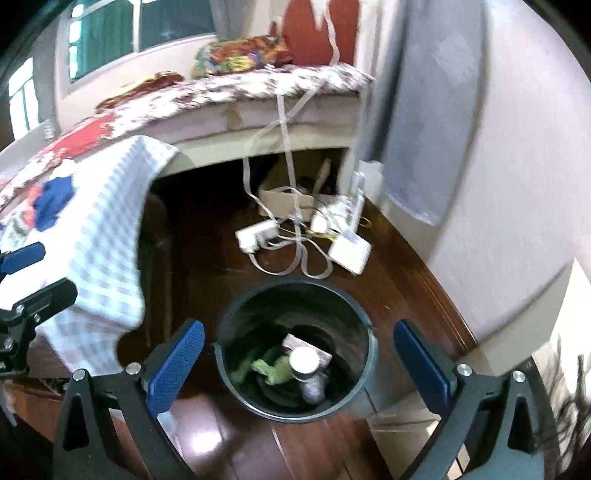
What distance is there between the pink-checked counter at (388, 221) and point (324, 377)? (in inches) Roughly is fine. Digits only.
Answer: not in the image
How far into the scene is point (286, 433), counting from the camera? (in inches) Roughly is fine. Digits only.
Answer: 16
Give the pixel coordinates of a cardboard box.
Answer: (284, 199)
